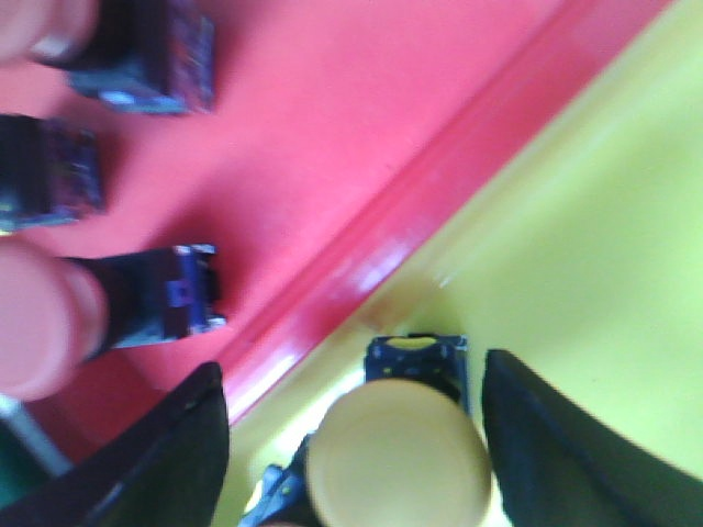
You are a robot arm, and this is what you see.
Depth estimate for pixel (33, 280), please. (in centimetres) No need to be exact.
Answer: About 12 cm.
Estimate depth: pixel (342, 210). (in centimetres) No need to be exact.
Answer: About 19 cm.
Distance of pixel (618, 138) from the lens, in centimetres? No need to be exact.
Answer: About 17 cm.
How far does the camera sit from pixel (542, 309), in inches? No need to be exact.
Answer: About 7 in.
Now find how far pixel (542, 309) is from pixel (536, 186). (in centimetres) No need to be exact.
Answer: About 4 cm.
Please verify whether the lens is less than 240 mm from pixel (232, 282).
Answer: Yep.
